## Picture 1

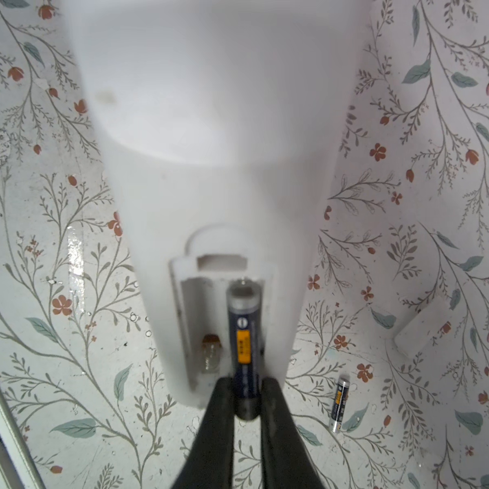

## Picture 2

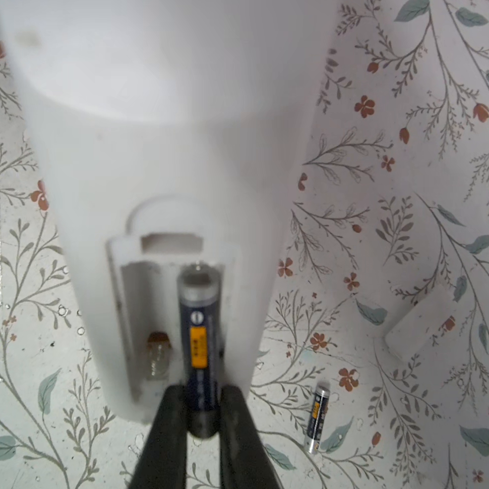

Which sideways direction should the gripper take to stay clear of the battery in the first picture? left
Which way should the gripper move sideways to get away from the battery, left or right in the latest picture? left
